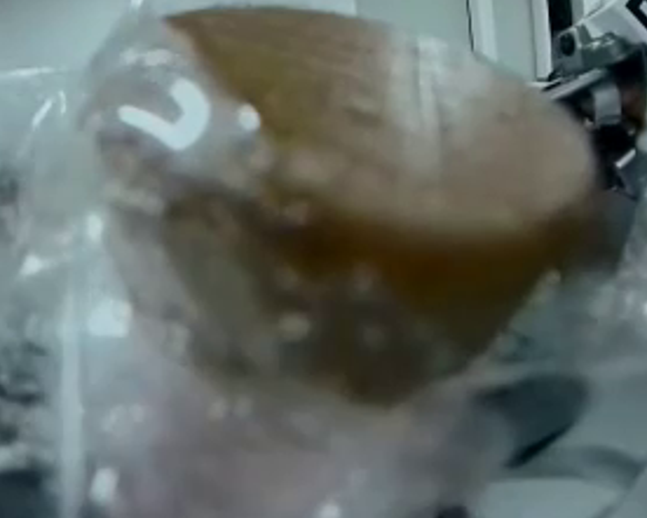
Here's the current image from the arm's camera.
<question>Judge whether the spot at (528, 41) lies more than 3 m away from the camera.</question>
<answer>Yes.</answer>
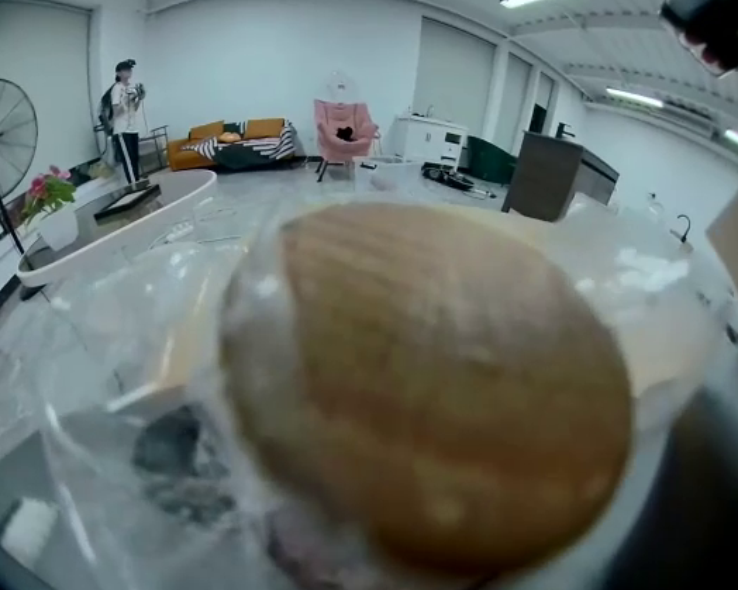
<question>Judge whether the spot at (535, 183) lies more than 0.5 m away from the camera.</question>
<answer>Yes.</answer>
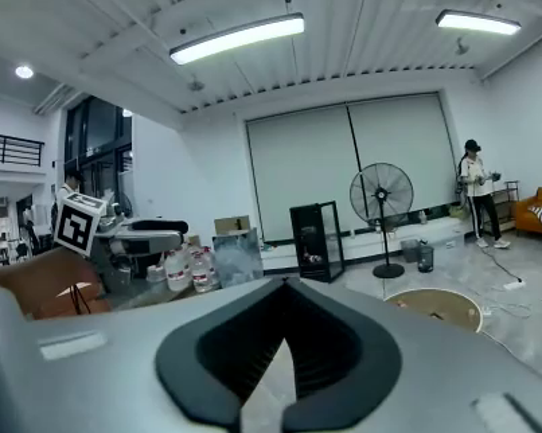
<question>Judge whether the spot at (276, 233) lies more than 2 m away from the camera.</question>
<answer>Yes.</answer>
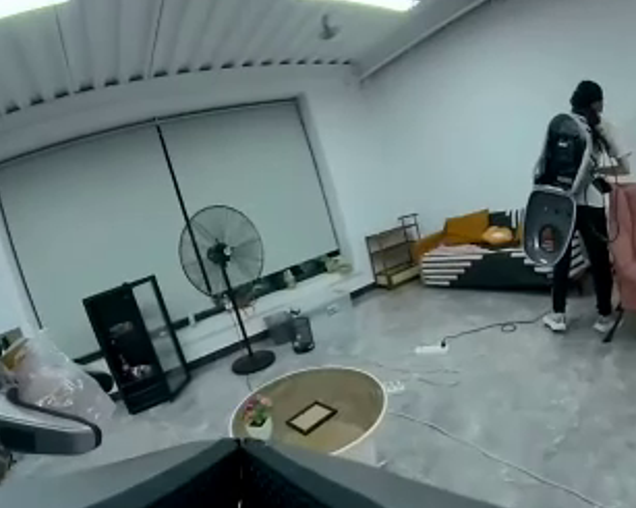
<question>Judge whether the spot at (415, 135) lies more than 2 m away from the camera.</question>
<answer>Yes.</answer>
